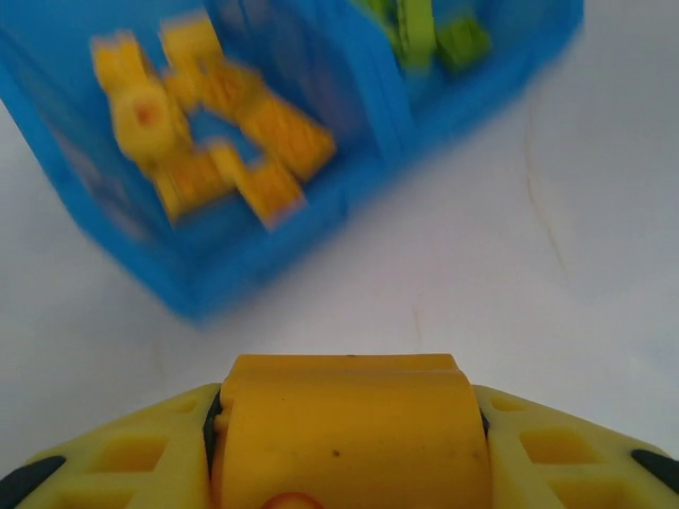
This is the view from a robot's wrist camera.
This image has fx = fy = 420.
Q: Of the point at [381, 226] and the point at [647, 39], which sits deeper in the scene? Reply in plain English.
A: Probably the point at [647, 39].
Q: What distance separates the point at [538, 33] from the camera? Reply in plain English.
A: Roughly 27 cm from the viewpoint.
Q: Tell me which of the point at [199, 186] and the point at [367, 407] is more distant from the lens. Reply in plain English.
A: the point at [199, 186]
